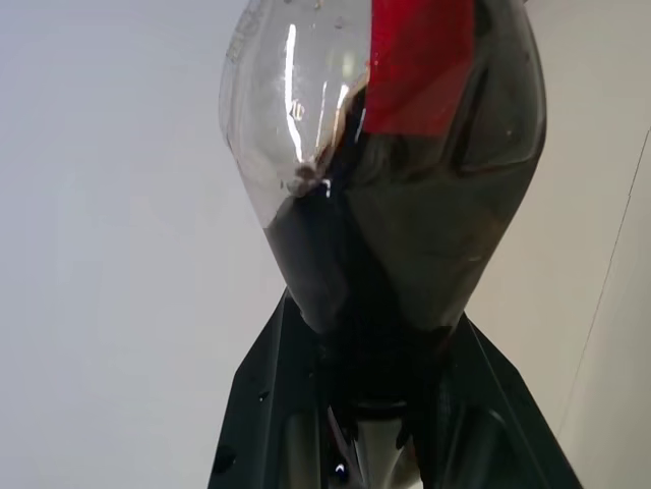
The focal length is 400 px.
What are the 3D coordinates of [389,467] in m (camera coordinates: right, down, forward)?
(0.012, 0.043, 0.078)

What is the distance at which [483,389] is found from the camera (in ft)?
0.213

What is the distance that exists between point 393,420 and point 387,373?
10 mm

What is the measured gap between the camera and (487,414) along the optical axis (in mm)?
63

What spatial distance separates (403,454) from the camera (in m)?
0.077

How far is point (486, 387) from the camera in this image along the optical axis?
0.065m

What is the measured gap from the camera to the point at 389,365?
0.227 feet

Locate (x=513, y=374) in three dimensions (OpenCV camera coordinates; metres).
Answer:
(0.032, 0.022, 0.068)

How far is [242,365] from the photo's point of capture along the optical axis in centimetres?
6.9

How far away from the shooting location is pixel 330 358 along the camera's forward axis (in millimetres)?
70

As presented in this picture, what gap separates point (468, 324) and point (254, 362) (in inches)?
1.60

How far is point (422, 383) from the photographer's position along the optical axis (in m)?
0.071

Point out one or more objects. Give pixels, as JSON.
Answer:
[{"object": "dark drink", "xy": [407, 255]}]
